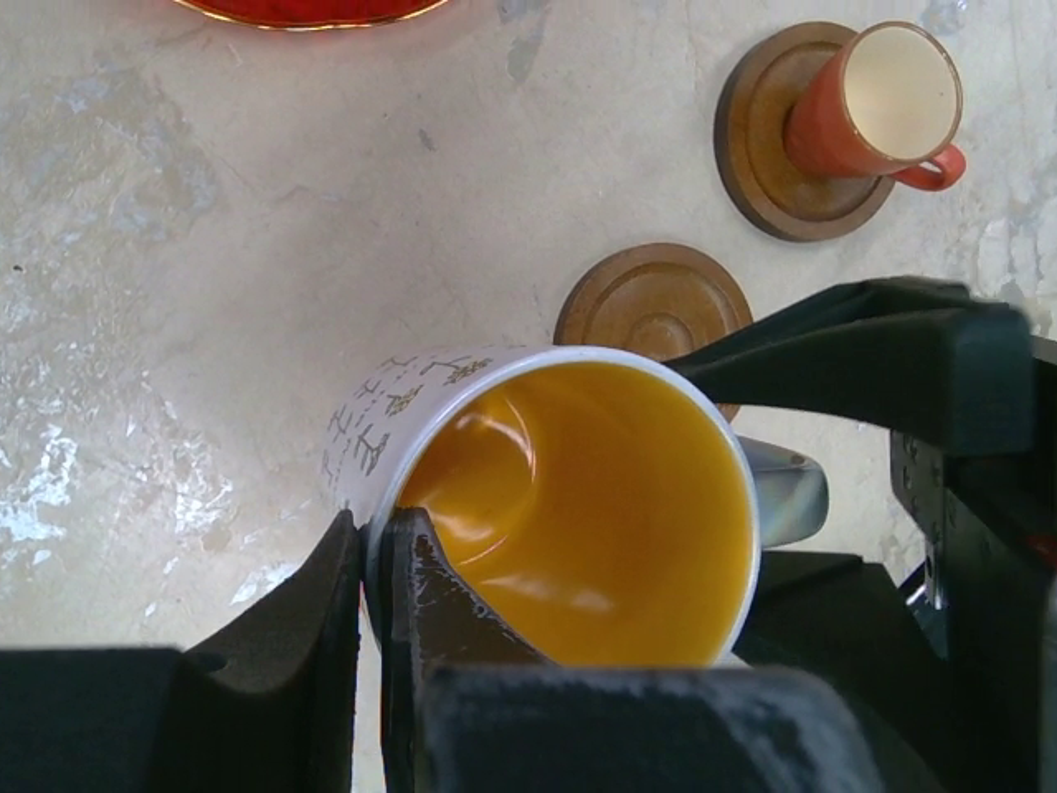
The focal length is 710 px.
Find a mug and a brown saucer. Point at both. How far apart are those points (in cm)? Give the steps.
Mug: at (874, 116), depth ≈ 31.4 cm
Brown saucer: at (806, 207), depth ≈ 36.9 cm
Difference across the image ≈ 2.6 cm
Depth difference = 36.9 − 31.4 = 5.5 cm
Straight-line distance = √(difference across the image² + depth difference²) = √(2.6² + 5.5²) = 6.1 cm
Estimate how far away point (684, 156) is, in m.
0.362
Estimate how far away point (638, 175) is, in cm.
35.7
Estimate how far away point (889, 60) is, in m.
0.315
